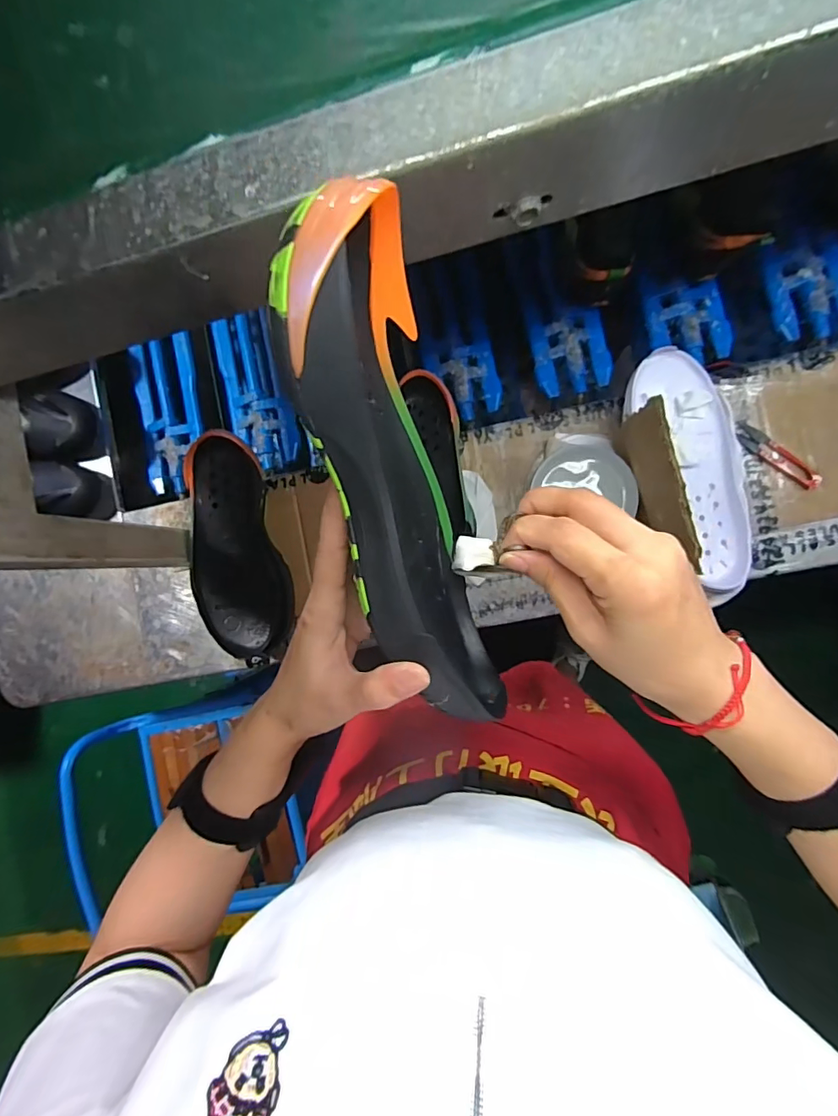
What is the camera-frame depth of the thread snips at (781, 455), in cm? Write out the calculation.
Edges: (736, 429), (819, 485)
Real span across the line of sight ≈ 11.1 cm
Span in the image = √((819 - 736)² + (485 - 429)²) = 100 px
Focal length ≈ 490 px
Depth = focal length × real span / span in the image = 490 × 11.1 / 100 = 54.4 cm
